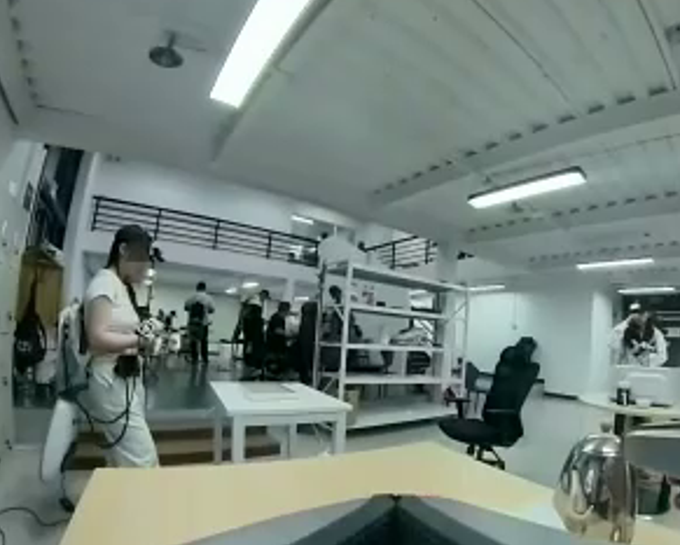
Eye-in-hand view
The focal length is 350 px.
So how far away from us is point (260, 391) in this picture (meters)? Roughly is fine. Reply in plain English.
Relative to the camera, point (260, 391) sits at a depth of 1.84 meters.
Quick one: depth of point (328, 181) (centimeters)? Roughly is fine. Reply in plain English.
Point (328, 181) lies at roughly 405 centimeters from the camera.
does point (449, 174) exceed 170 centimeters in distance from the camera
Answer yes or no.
yes
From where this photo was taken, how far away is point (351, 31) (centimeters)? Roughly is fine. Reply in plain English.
In camera coordinates, point (351, 31) has a depth of 193 centimeters.
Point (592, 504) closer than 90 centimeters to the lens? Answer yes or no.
yes
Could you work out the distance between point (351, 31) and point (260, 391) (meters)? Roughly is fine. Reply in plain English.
In the real scene, point (351, 31) and point (260, 391) are separated by 2.13 meters, point to point.
